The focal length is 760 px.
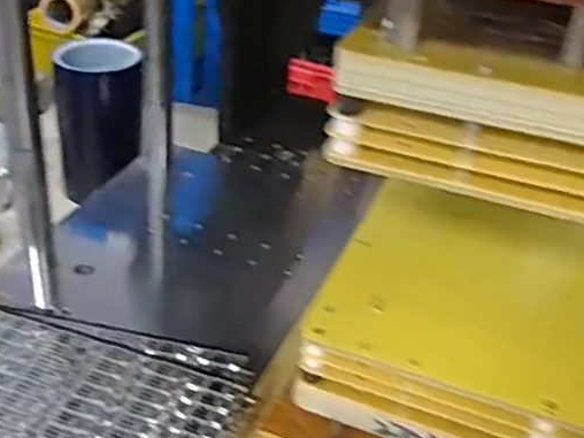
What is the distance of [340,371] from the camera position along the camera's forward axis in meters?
0.400

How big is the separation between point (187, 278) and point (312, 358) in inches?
14.25

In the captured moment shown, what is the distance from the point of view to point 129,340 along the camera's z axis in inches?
17.65

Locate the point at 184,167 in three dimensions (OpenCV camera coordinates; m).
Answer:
(-0.104, -0.048, 0.716)

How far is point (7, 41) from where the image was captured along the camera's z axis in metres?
0.464

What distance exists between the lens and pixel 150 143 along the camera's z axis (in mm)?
694

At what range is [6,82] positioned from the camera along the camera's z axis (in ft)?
1.563

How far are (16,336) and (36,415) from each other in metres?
0.067

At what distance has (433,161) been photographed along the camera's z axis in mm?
324

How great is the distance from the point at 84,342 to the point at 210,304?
301mm

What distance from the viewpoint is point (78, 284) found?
69.9 cm

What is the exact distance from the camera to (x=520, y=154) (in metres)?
0.311

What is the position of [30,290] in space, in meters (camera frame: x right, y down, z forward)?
(-0.198, 0.054, 0.556)

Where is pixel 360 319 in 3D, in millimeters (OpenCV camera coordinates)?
(34, 53, 404)

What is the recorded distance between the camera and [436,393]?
0.389 m
